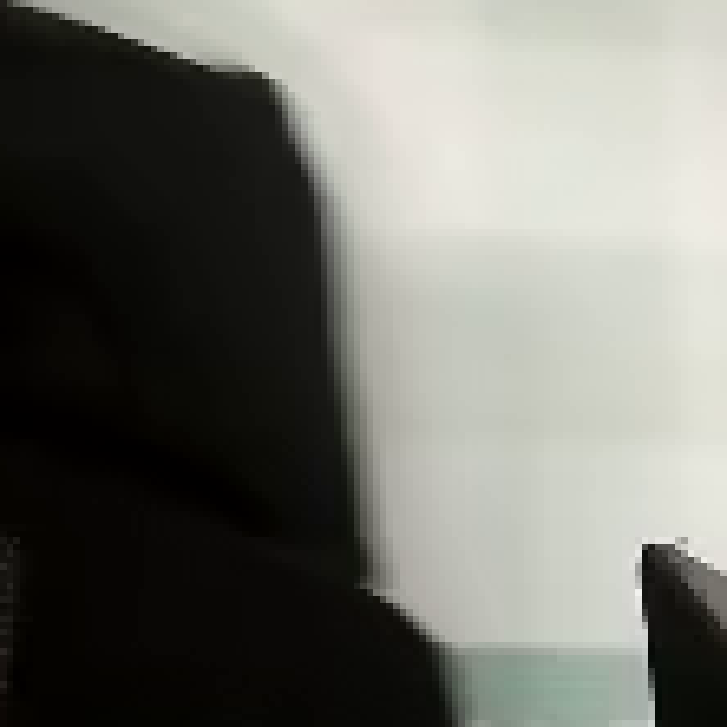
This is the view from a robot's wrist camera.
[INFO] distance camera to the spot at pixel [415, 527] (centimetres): 31
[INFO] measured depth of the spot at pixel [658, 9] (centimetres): 32
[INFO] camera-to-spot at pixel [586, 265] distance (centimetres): 32
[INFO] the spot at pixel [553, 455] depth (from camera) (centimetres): 31
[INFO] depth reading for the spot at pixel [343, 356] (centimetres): 30
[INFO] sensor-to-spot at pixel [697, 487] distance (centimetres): 32
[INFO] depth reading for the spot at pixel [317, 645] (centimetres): 28
